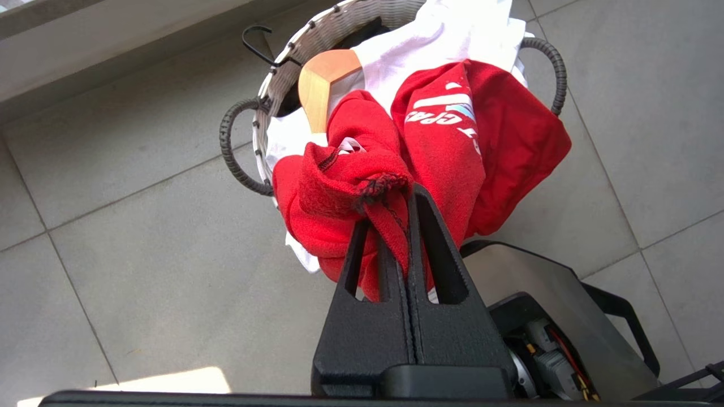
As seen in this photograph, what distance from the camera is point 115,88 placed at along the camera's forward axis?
2.499 ft

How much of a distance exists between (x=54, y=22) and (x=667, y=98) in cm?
121.6

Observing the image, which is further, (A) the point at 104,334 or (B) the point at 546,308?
(A) the point at 104,334

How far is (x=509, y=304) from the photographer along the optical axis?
0.586m

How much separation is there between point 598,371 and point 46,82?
3.534 feet

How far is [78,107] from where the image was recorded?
2.482 feet

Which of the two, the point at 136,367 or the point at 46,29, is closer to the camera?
the point at 46,29

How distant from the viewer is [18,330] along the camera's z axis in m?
0.759

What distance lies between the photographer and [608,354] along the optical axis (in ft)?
1.929

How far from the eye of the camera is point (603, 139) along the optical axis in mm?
843

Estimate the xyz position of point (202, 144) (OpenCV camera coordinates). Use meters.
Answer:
(-0.340, -0.137, 0.785)

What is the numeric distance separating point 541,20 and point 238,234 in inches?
32.74

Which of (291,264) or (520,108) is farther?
(291,264)

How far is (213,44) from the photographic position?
77.4 centimetres

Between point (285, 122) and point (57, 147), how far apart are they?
1.903 feet

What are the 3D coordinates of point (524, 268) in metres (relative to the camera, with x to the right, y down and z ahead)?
(0.262, 0.096, 0.586)

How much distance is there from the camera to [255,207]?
80.1 cm

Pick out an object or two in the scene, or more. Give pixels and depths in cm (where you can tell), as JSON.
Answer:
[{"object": "white garment", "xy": [440, 34], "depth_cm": 47.5}, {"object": "light wooden hanger", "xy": [323, 85]}]
